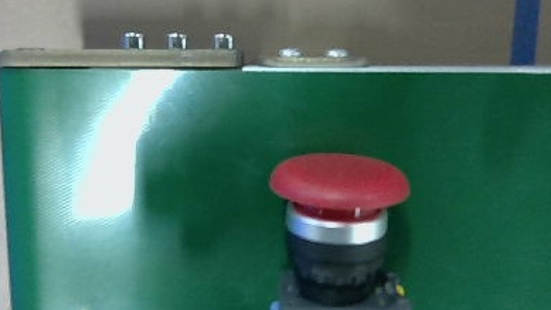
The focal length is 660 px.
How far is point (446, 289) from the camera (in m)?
0.215
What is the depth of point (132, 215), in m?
0.215
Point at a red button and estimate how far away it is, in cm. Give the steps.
Position in the image: (319, 181)
Edges: (271, 181), (407, 181)
Span in the image = 407 - 271 = 136 px
Actual span ~ 4.2 cm
Depth = focal length * actual span / span in the image = 660 * 4.2 / 136 = 20.4 cm
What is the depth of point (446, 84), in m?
0.205
